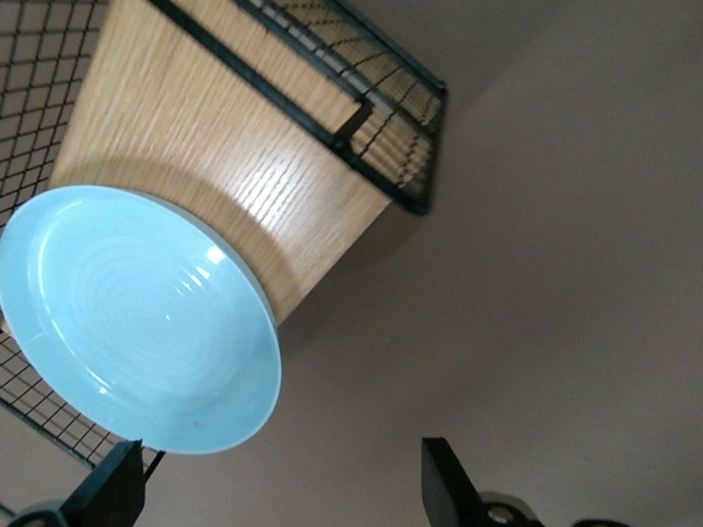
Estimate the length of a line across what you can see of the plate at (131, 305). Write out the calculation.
Actual size ≈ 18.7 cm
Edge pixels: (22, 207), (261, 427)
Size in pixels = √((261 − 22)² + (427 − 207)²) = 325 px
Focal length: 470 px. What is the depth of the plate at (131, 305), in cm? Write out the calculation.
Distance = focal length × actual size / size in pixels = 470 × 18.7 / 325 = 27.0 cm
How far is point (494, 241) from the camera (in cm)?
37.8
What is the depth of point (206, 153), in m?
0.230
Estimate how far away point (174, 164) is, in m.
0.238
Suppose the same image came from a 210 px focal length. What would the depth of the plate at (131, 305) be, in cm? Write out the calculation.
Distance = focal length × actual size / size in pixels = 210 × 18.7 / 325 = 12.1 cm
